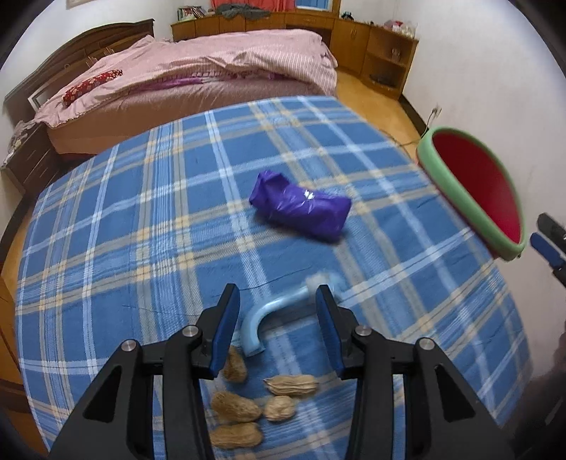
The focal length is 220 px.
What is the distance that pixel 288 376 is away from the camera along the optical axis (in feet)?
0.35

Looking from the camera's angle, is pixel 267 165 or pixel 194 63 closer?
pixel 267 165

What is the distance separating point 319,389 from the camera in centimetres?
10.7

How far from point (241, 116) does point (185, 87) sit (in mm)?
612

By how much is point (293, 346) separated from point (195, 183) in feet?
0.54

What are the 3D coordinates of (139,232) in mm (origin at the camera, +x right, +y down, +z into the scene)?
(-123, -1, 162)

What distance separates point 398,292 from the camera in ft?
0.47

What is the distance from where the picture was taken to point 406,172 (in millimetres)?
218

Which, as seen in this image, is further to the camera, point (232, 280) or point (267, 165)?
point (267, 165)

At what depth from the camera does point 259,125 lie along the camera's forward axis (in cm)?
25.2

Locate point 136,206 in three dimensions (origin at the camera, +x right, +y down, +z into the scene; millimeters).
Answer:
(-139, -27, 177)

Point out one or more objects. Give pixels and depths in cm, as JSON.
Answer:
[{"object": "crumpled purple wrapper", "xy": [301, 209], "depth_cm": 15.4}, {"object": "blue plaid tablecloth", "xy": [141, 230], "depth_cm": 16.3}]

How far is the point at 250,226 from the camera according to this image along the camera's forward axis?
6.64 inches

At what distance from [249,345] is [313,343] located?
0.133 ft

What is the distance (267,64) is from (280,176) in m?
0.65

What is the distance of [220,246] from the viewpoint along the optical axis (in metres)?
0.16

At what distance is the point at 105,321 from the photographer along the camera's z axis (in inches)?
4.64

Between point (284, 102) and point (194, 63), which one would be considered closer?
point (284, 102)
